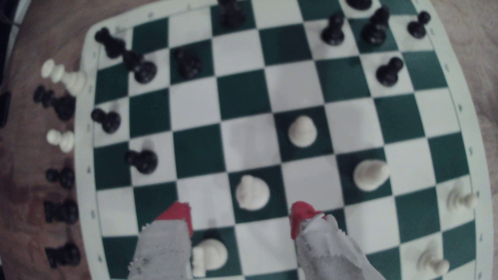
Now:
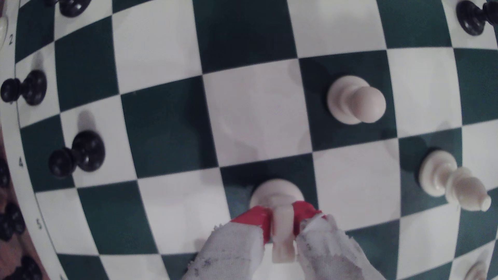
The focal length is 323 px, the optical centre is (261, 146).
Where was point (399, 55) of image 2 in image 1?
[333, 106]
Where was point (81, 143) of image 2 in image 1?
[145, 154]
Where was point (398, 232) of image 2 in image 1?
[344, 217]
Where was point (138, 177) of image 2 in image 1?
[177, 178]
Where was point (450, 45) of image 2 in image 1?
[370, 96]
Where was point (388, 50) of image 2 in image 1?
[325, 105]
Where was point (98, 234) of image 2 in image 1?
[142, 219]
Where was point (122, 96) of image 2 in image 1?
[173, 132]
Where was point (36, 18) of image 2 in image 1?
[114, 79]
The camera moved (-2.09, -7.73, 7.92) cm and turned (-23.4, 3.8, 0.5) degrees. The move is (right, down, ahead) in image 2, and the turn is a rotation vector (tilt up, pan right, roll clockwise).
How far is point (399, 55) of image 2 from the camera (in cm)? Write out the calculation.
Match in image 1: (333, 106)
Lens distortion: too large to triangulate
Depth ~ 11.6 cm
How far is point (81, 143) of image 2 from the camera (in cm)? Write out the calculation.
Match in image 1: (145, 154)
Lens distortion: too large to triangulate
Depth ~ 11.6 cm
